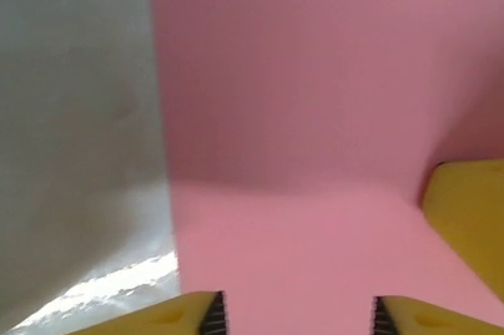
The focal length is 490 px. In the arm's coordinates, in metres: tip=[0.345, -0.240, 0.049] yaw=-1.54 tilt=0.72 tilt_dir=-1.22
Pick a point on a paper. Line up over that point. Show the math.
Paper: at (341, 85)
Where the gripper would land: (211, 253)
Error right in the image ~ 0.035 m
Error up in the image ~ 0.039 m
Image right, in the arm's axes = (cos(yaw), sin(yaw)) = (cos(-1.54), sin(-1.54)) = (0.031, -1.000)
Image up, in the arm's axes = (-sin(yaw), cos(yaw)) = (1.000, 0.031)
Move = error right * image right + error up * image up = 0.035 * (0.031, -1.000) + 0.039 * (1.000, 0.031) = (0.040, -0.034) m
Goal = tip + move = (0.345, -0.240) + (0.040, -0.034) = (0.385, -0.274) m
Distance to move = sqrt(0.040**2 + (-0.034)**2) = 0.052 m
Lined up before moving (within 0.02 m)? 0.052 >= 0.02, so no
